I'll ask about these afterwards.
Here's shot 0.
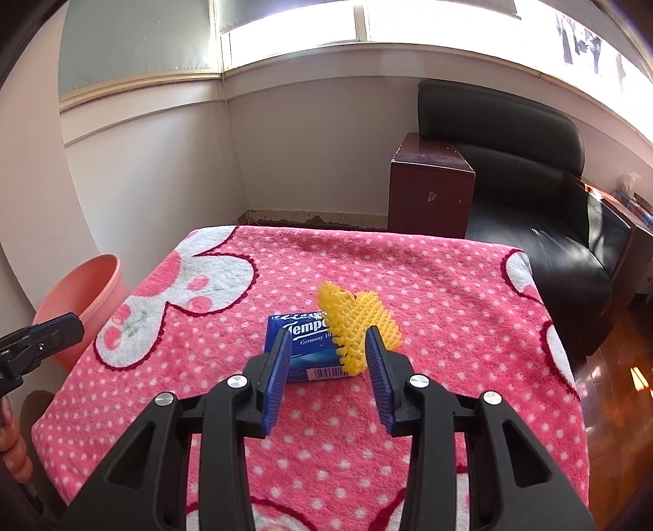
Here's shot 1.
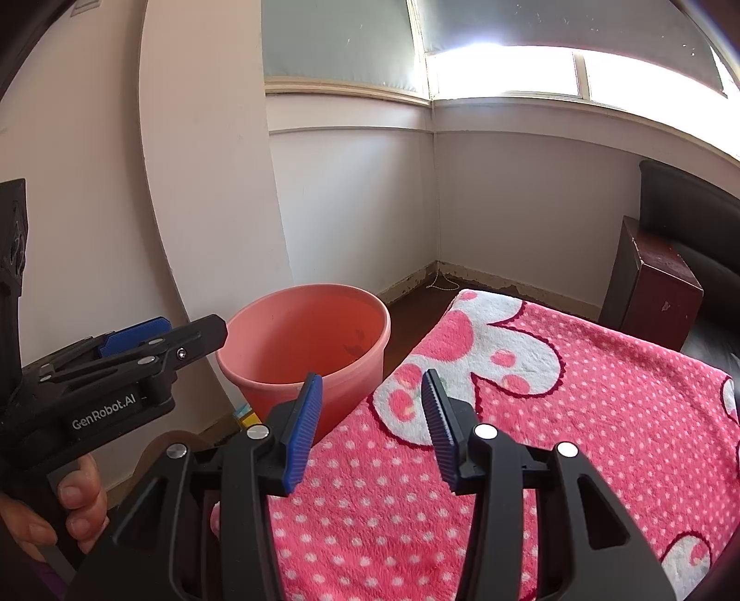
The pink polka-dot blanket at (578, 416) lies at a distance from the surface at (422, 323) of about 103 centimeters.
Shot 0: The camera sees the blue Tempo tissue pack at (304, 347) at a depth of 18 centimeters.
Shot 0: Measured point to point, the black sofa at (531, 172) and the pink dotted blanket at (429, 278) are 88 centimeters apart.
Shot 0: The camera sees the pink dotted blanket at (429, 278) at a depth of 27 centimeters.
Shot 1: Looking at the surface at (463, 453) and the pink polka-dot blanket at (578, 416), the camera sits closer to the surface at (463, 453).
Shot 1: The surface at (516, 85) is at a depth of 89 centimeters.
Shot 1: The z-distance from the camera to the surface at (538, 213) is 109 centimeters.
